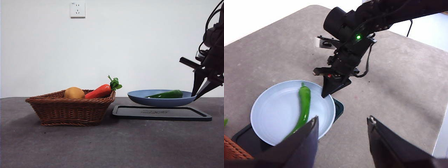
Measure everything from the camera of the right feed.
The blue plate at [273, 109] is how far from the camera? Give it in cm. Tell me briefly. 51.3 cm.
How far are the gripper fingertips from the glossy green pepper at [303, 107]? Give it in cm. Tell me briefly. Roughly 39.6 cm.
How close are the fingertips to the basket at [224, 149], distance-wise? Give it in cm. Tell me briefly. Approximately 38.0 cm.
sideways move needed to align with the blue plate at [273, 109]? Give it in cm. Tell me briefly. Estimate: 18.7 cm to the left.
